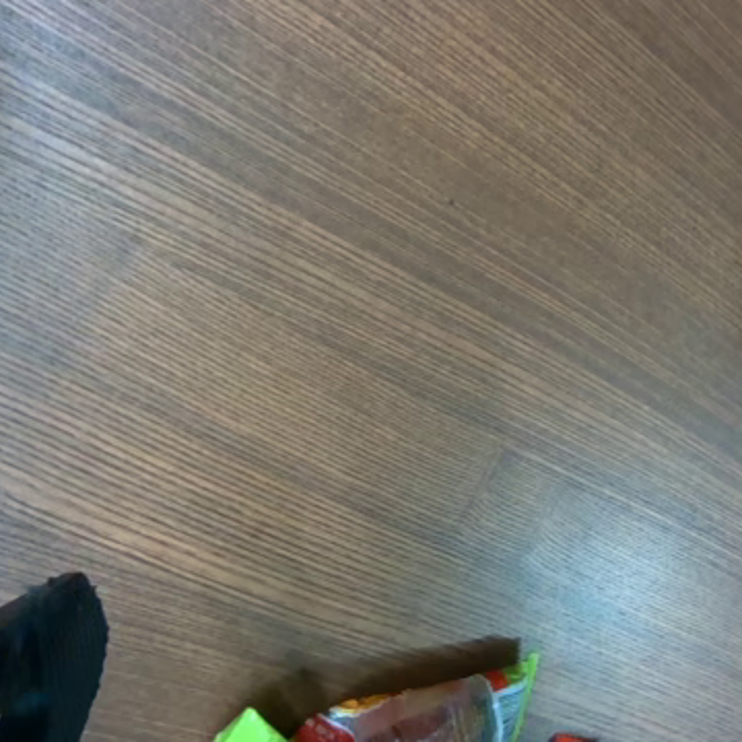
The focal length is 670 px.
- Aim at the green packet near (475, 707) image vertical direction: down
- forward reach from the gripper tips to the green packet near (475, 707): 0.11 meters
